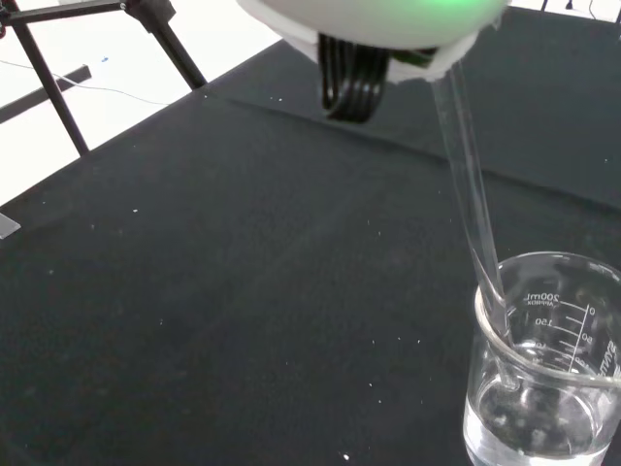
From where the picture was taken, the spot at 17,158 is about 2026 millimetres away.
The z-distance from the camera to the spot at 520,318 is 282 millimetres.
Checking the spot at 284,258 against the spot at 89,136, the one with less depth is the spot at 284,258.
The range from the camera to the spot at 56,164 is 1976 millimetres.
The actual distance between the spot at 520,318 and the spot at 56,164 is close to 1959 millimetres.
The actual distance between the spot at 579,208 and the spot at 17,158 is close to 2004 millimetres.
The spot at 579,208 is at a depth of 433 millimetres.
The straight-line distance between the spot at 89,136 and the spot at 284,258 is 1804 millimetres.
